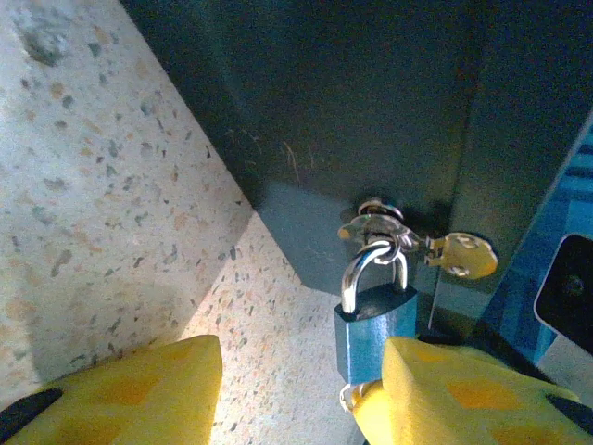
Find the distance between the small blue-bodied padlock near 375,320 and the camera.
9.7 cm
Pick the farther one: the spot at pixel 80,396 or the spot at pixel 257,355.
the spot at pixel 257,355
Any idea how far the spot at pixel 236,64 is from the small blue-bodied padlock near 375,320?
7.1 cm
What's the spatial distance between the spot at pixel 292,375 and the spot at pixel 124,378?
13.3 cm
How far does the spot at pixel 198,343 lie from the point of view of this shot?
8.3 cm
